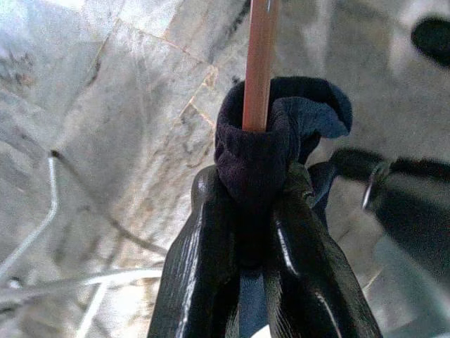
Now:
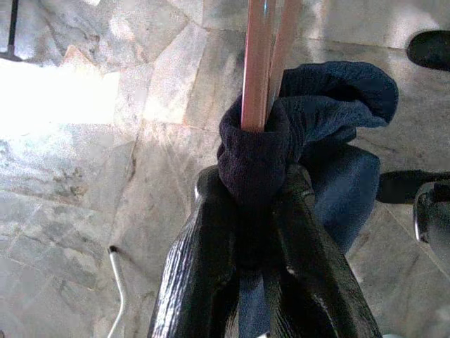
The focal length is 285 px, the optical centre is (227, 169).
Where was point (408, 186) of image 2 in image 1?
[364, 165]
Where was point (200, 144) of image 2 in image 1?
[176, 66]
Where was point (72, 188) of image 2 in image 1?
[17, 75]
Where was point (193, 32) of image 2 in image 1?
out of view
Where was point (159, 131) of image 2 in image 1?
[135, 39]
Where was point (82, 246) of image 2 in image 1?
[19, 142]
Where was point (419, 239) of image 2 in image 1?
[365, 208]
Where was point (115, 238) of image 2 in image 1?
[59, 143]
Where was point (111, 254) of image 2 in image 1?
[51, 159]
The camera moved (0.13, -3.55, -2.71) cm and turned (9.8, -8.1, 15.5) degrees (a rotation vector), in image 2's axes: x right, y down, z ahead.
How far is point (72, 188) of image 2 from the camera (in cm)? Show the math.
Match in image 1: (17, 75)
Lens distortion: small
Without the rotation = (17, 75) rotated by (-9.8, 8.1, -15.5) degrees = (68, 179)
Shift in y = 179 - 188 = -9 px, too small to triangulate
Estimated depth ~ 106.1 cm
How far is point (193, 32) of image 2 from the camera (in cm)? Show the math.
Match in image 1: out of view, so can't triangulate
Estimated depth ~ 80.7 cm
